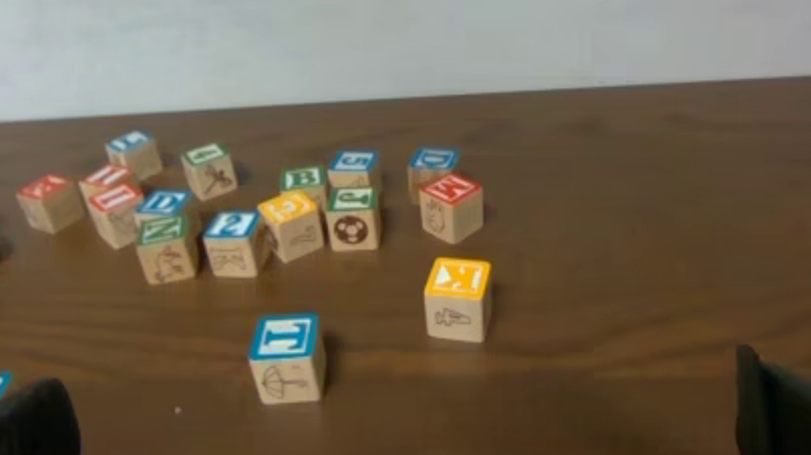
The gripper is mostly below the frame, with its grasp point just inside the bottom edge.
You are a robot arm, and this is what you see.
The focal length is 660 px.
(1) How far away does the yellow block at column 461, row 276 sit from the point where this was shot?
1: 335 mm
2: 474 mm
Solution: 1: 335 mm
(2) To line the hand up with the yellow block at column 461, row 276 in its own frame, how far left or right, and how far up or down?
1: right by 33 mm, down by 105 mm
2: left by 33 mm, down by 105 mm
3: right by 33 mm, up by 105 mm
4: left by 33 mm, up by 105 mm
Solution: 1: right by 33 mm, down by 105 mm
